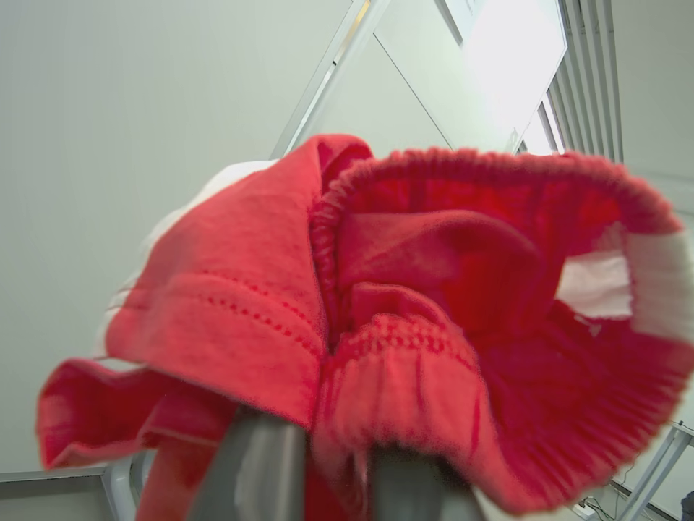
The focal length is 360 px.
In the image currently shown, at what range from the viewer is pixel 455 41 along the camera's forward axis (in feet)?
3.47

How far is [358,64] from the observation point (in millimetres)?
837

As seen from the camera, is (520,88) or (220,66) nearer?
(220,66)

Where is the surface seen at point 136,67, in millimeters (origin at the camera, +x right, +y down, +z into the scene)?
(-331, -304, 523)

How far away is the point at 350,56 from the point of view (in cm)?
80.6

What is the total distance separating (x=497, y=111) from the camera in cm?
136.5

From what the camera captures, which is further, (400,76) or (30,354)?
(400,76)

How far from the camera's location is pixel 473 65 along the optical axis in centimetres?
116.6

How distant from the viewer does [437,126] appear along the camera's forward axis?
3.735 feet

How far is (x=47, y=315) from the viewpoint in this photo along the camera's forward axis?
1.822ft

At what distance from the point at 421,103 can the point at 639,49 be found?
6.992 ft

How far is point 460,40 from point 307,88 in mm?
610

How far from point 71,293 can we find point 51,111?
0.29 meters

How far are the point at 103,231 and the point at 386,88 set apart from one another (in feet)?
2.45

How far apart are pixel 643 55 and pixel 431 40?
2078 millimetres

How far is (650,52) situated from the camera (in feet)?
6.96

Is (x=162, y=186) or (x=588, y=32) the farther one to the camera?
(x=588, y=32)

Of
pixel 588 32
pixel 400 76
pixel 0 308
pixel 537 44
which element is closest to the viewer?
pixel 0 308

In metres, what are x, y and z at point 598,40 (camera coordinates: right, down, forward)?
(1.640, -1.429, 2.290)

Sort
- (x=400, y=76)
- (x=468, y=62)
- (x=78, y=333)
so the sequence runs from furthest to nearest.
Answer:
(x=468, y=62) → (x=400, y=76) → (x=78, y=333)

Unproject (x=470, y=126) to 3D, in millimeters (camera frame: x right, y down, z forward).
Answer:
(441, -477, 1272)

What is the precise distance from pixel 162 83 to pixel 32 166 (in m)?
0.23

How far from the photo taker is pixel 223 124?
0.66 meters
